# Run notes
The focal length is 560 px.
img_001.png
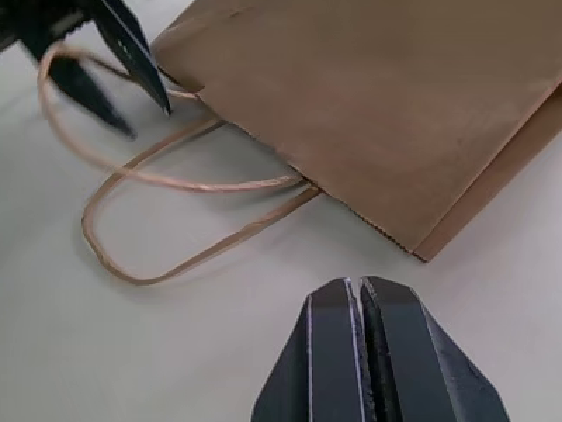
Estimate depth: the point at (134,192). 0.277 m
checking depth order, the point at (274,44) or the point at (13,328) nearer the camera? the point at (13,328)
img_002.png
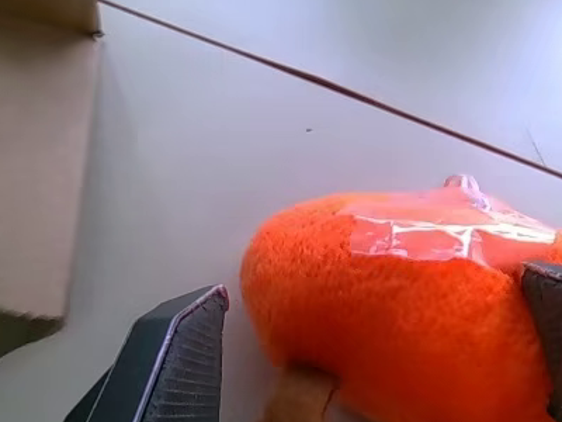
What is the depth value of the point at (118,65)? 0.202 m
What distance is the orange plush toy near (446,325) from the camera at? 0.094 m
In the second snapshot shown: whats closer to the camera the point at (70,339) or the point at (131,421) the point at (131,421)
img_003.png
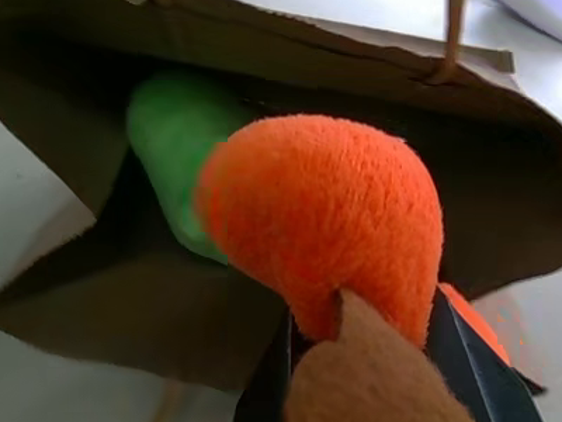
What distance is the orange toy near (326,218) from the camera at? 0.072 m
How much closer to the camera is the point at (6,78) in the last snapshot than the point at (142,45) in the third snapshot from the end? 0.111 m
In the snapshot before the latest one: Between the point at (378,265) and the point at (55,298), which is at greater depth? the point at (55,298)
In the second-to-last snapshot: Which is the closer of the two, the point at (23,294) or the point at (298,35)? the point at (23,294)
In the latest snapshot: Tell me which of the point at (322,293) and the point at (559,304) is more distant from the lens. the point at (559,304)
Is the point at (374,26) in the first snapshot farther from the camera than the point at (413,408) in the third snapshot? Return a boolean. true
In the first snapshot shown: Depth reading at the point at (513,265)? 0.226 m
